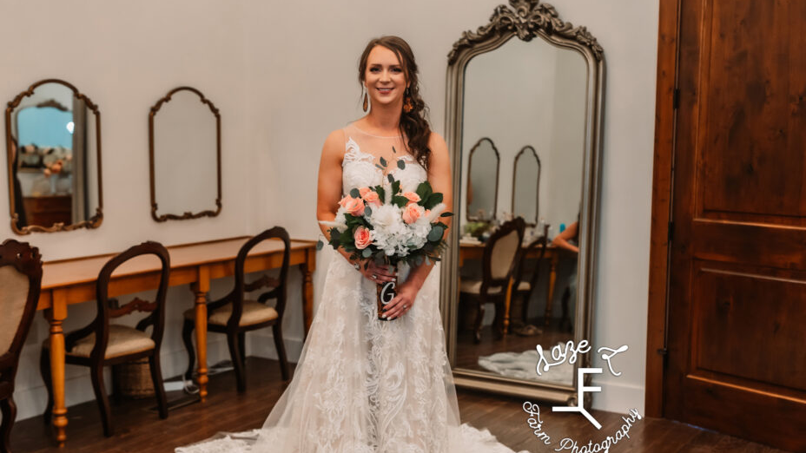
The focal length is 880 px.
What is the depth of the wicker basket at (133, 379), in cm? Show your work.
Edges: (111, 379), (152, 379)
Physical span ≈ 24.6 cm
Span in the image = 152 − 111 = 41 px
Depth = focal length × physical span ÷ span in the image = 880 × 24.6 ÷ 41 = 528.0 cm
